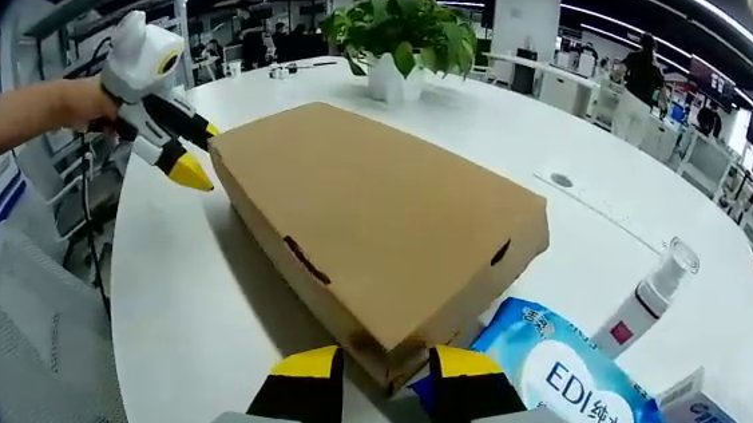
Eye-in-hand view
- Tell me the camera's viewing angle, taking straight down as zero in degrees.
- 52 degrees.
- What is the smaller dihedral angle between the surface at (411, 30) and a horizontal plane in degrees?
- 82 degrees.
